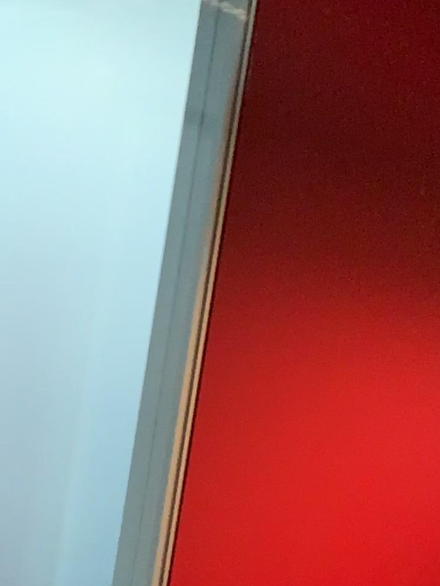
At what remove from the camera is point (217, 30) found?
139cm

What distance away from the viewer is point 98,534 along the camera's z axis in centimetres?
142

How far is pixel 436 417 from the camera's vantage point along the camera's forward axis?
1.90 m

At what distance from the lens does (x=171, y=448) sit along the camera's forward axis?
4.53 ft

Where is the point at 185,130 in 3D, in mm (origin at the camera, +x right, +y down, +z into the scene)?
(-50, -235, 1413)

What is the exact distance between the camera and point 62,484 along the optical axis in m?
1.36

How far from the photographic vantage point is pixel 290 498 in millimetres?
1583

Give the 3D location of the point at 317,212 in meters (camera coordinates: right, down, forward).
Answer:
(0.15, -0.13, 1.55)

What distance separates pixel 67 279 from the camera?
132 centimetres

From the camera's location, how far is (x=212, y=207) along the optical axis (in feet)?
4.56

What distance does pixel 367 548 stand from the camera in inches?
69.7

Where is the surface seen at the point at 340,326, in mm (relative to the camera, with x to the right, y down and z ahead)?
(201, 55, 1625)

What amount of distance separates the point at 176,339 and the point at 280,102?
1.28 ft
